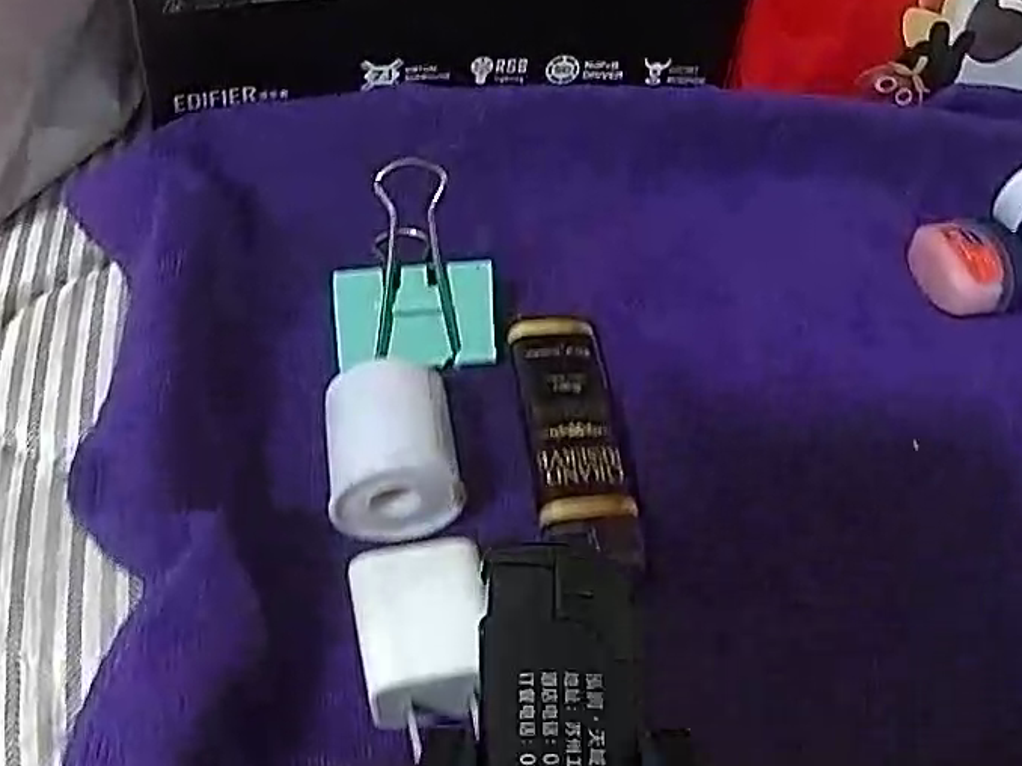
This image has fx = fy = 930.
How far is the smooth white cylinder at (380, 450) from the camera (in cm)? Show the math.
Actual span ≈ 2.7 cm
Edge pixels: (328, 452), (455, 448)
Apparent span = √((455 − 328)² + (452 − 448)²) = 127 px
Distance = focal length × actual span ÷ apparent span = 930 × 2.7 ÷ 127 = 19.8 cm
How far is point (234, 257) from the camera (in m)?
0.225
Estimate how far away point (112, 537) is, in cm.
16.4
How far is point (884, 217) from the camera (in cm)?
29.4
